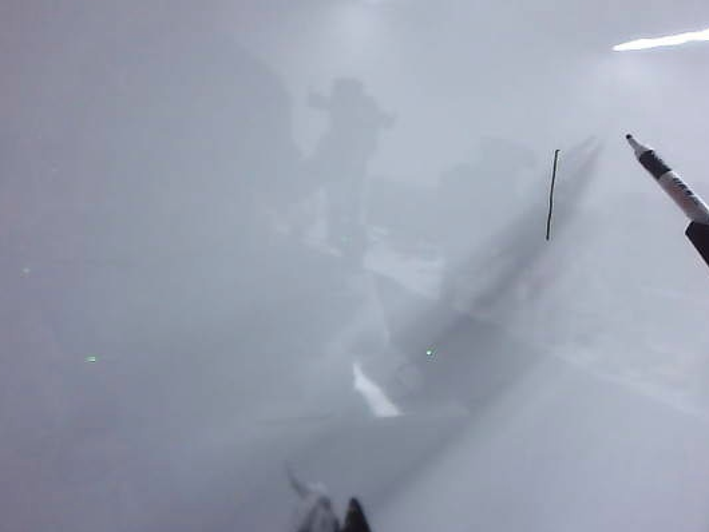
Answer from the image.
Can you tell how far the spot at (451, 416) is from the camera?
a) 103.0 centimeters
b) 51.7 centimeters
b)
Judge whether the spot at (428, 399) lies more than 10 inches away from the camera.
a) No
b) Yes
b)
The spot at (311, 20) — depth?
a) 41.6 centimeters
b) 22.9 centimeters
a)
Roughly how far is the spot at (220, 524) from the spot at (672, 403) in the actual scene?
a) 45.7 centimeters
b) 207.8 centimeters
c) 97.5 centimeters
a)
